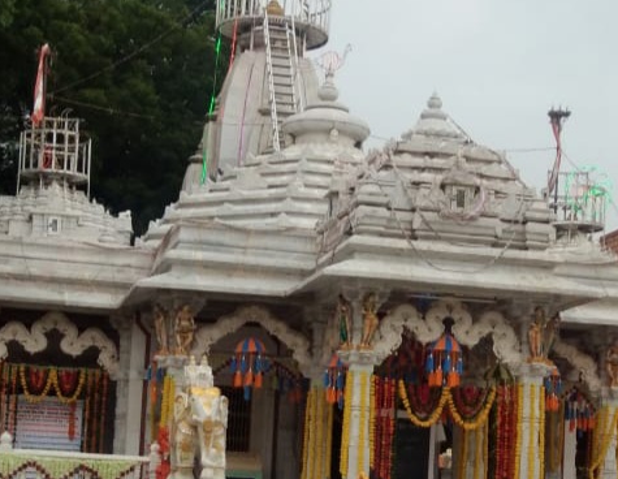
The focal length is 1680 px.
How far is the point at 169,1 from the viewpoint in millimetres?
44770

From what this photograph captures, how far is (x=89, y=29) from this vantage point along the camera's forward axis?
40.5 meters

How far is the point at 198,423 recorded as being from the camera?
17846 millimetres

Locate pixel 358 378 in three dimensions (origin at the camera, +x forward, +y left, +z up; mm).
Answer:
(19783, -584, -1636)

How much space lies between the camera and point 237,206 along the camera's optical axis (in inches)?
963

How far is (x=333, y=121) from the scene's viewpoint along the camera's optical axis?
25.7 meters

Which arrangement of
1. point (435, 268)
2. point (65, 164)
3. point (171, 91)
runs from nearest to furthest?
point (435, 268), point (65, 164), point (171, 91)

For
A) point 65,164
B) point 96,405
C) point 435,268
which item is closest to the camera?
point 435,268

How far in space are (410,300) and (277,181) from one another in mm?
4960

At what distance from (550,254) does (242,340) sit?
4.41 m

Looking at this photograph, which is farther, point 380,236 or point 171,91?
point 171,91

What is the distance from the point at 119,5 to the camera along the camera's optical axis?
136 ft

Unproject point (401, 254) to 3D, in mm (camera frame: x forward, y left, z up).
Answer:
(19898, -1097, -178)

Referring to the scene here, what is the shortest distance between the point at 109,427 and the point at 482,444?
18.1 feet

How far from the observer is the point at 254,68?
111 feet

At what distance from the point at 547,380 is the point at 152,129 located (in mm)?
21819

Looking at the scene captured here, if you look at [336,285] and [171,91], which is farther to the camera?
[171,91]

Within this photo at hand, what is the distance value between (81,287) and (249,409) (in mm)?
2833

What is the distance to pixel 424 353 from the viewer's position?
21290 mm

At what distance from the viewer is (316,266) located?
21.4m

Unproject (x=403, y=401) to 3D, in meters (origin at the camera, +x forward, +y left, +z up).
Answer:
(20.53, -1.16, -1.99)

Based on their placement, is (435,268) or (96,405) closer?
(435,268)

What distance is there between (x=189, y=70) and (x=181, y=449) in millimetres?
25620
